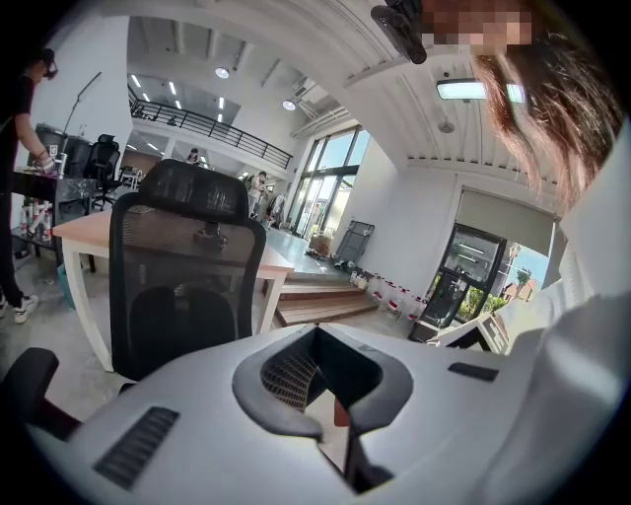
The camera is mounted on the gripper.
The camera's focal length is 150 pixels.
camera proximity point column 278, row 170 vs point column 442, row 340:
Point column 442, row 340.
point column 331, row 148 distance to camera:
4.66m.
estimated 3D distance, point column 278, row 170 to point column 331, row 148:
2.33m.
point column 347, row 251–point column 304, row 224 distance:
2.26m.
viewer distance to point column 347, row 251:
3.23m.
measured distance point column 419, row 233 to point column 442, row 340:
2.71m.
